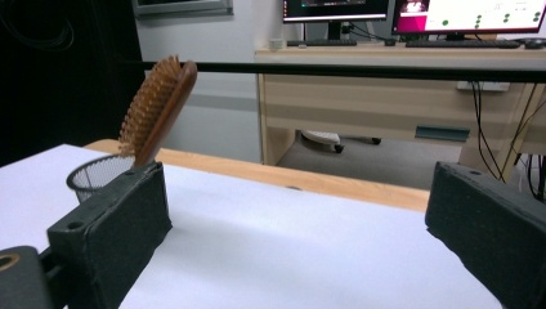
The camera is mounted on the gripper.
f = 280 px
The z-distance from the camera to the spot at pixel 210,131 is one hundred seventy-two centimetres.
Between the spot at pixel 527,16 and the spot at pixel 368,225, the nearer to the camera turns out to be the spot at pixel 368,225.
The estimated depth of the spot at pixel 231,234 from the camera is thirty-five centimetres.
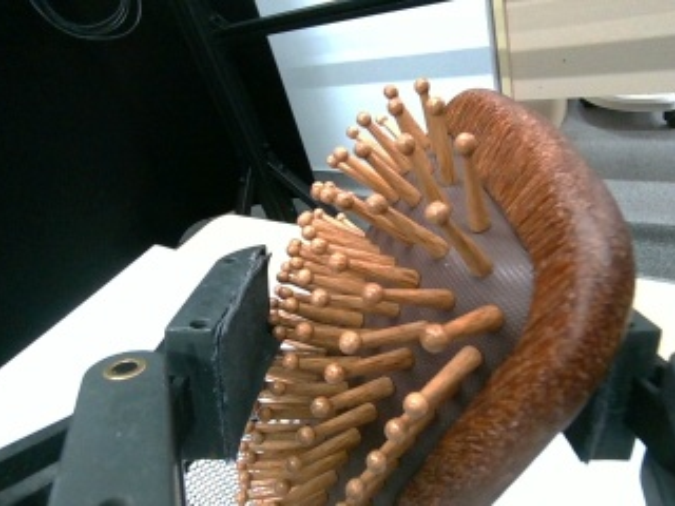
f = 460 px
The z-distance from the camera to the spot at pixel 264,165 is one hundred forty-nine centimetres.
Between the spot at pixel 155,154 and the spot at pixel 304,437, the nearer to the camera turns out to be the spot at pixel 304,437.
The estimated depth of the spot at pixel 110,247 from the camera is one hundred thirty-four centimetres.
